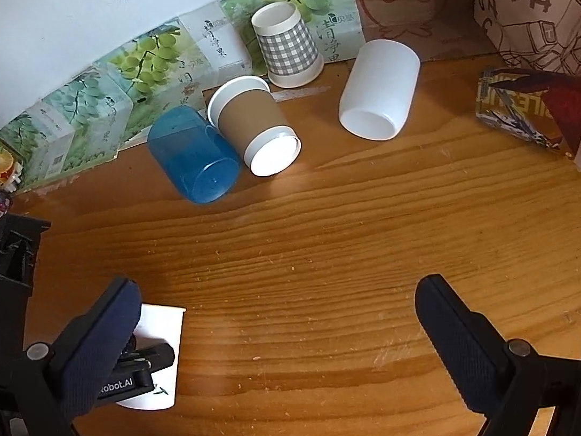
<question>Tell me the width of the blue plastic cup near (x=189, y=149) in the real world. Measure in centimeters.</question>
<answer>approximately 6.8 centimeters</answer>
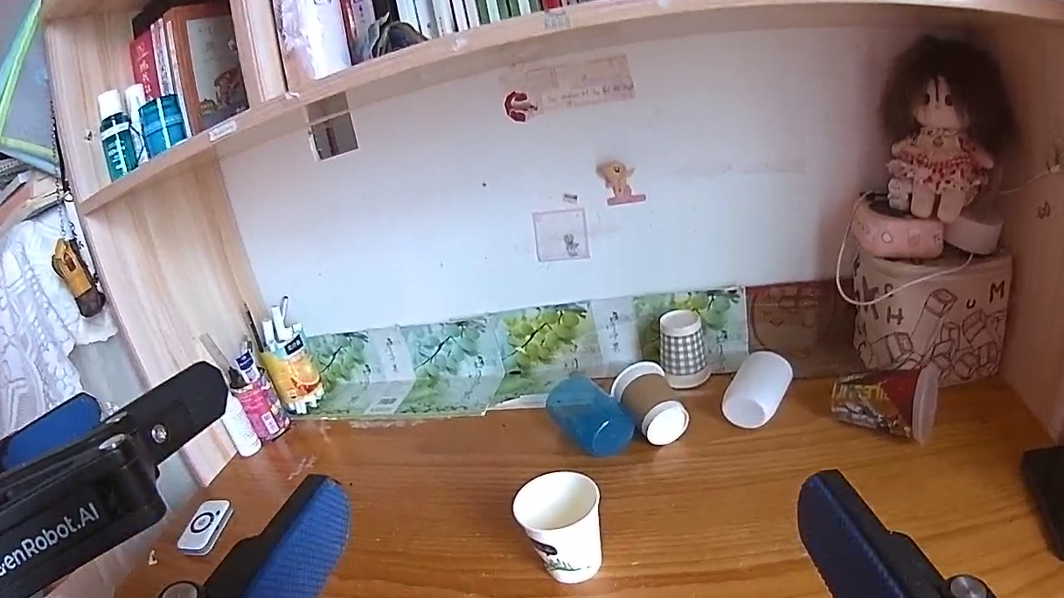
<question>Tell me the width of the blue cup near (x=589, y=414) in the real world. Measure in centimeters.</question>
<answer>approximately 6.6 centimeters</answer>
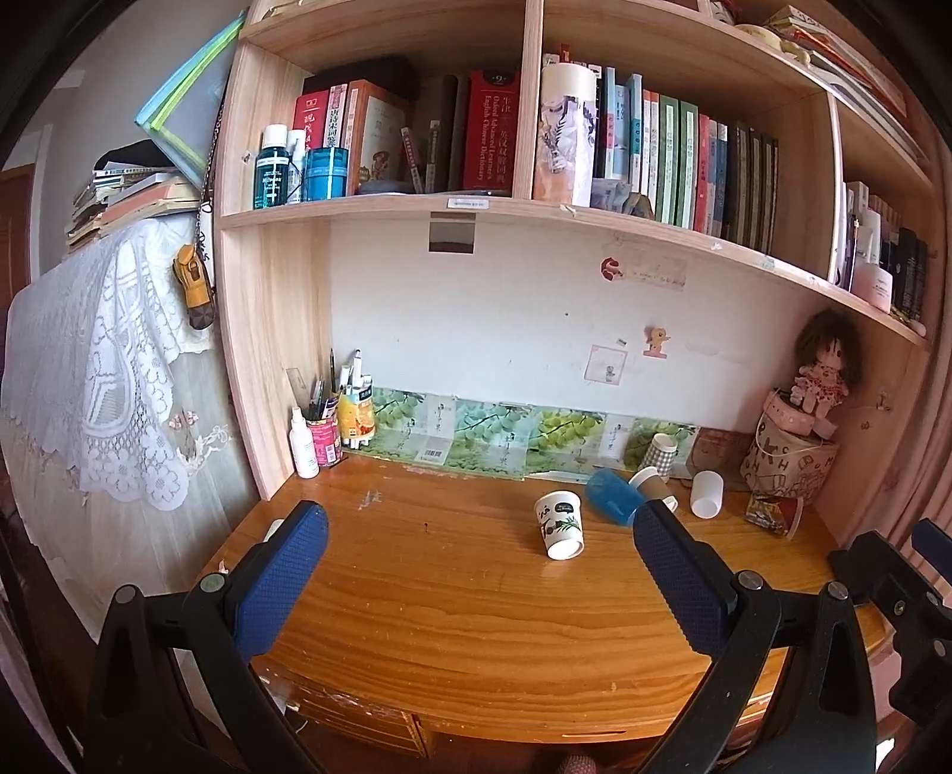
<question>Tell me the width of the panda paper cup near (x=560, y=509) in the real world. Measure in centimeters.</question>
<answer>approximately 6.0 centimeters</answer>
